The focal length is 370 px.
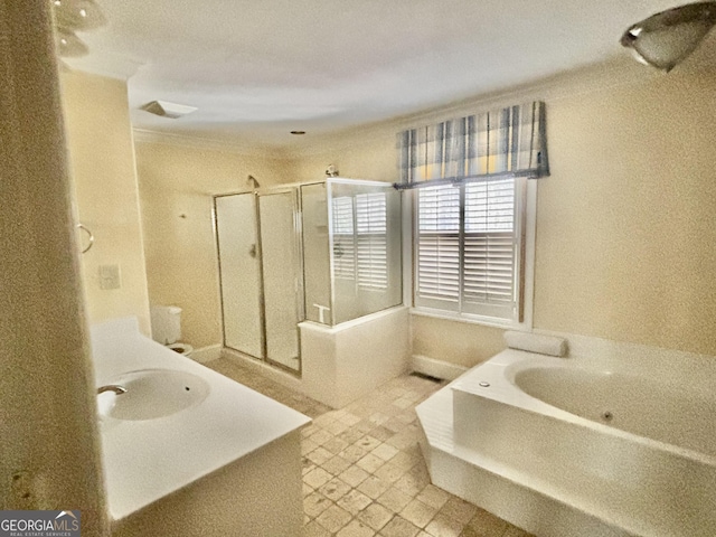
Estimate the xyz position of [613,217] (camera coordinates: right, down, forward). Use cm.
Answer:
(166, -33, 240)

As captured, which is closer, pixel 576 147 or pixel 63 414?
pixel 63 414

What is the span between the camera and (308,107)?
9.37 feet

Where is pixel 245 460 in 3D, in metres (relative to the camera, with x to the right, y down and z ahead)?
(-0.34, 0.58, 1.11)

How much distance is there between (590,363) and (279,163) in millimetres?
3712

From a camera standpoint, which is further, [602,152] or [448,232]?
[448,232]

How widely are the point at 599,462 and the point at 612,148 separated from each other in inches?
73.6

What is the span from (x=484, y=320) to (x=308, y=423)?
2.19m

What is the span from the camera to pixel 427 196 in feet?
10.8

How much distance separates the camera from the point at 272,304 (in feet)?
12.4

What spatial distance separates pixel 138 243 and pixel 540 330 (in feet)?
9.23

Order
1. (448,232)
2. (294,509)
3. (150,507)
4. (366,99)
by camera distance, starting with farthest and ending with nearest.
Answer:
(448,232)
(366,99)
(294,509)
(150,507)

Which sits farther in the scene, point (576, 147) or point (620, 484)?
point (576, 147)

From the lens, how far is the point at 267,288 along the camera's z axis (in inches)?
149

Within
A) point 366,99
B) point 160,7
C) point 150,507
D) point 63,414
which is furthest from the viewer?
point 366,99

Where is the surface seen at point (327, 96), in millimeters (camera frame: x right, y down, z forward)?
(-218, -1219, 2621)

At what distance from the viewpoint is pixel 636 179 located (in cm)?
230

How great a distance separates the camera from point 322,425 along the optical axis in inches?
109

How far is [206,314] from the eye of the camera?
3.94 m

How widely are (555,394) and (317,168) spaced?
3191 millimetres

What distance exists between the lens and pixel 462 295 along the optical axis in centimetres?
319

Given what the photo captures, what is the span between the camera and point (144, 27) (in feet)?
5.45

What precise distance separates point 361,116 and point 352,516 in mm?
2872
